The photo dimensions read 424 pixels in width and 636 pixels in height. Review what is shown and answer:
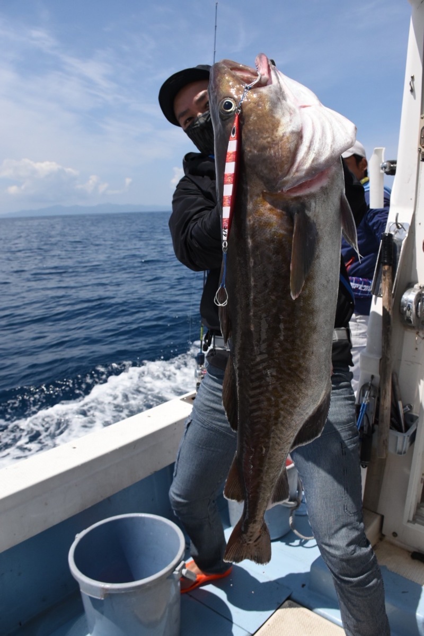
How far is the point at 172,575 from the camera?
241cm

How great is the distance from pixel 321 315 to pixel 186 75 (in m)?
1.51

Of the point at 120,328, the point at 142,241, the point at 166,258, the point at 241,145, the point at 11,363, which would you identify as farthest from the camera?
the point at 142,241

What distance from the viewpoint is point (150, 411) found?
363 cm

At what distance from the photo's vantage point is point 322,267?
158 centimetres

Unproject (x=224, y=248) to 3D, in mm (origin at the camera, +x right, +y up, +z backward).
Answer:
(43, 231, -1532)

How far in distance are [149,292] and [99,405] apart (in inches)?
475

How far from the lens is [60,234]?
5234cm

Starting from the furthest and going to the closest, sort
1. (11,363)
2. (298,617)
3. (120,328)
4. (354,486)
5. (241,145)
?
1. (120,328)
2. (11,363)
3. (298,617)
4. (354,486)
5. (241,145)

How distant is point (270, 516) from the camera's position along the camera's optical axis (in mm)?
3451

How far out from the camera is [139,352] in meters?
11.4

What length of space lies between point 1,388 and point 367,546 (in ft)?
27.8

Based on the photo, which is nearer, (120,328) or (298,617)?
(298,617)

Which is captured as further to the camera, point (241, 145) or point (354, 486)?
point (354, 486)

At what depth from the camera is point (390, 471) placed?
9.88ft

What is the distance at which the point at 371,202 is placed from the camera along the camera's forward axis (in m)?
3.99

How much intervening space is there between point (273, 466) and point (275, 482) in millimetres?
109

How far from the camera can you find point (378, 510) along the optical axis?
3090 mm

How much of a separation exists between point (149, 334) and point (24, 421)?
20.3 feet

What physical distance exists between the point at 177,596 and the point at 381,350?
1859 millimetres

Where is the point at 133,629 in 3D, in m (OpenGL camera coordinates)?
(-0.40, -1.58, -2.33)

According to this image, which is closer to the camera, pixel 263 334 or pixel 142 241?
pixel 263 334

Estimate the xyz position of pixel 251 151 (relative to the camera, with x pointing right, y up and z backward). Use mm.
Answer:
(132, 555, -1534)
